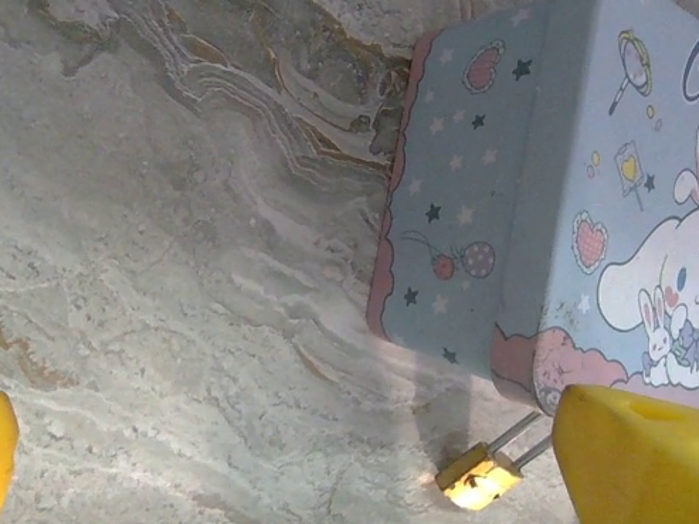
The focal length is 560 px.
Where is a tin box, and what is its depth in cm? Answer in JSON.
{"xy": [522, 184], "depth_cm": 16.2}
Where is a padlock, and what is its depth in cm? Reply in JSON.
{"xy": [481, 477], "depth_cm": 22.5}
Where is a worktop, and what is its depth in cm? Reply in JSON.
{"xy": [97, 225], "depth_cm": 16.2}
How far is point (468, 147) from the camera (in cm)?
18.3
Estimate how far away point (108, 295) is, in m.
0.17
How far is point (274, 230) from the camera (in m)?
0.19
